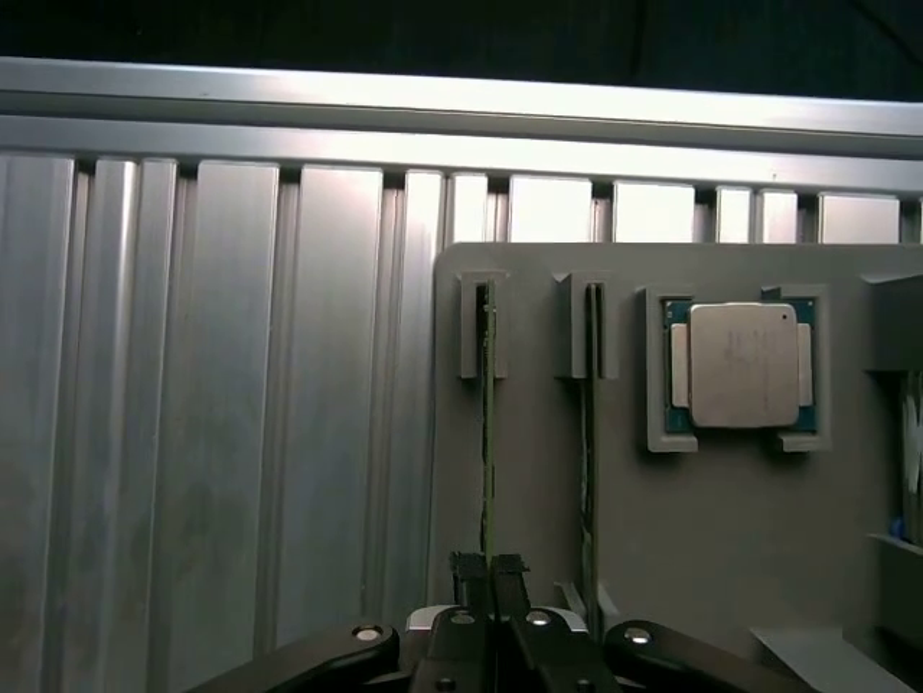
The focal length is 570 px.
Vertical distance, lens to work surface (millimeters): 214
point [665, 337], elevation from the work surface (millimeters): 18
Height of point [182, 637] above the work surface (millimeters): 0
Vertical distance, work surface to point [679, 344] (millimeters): 20
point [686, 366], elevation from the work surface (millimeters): 20
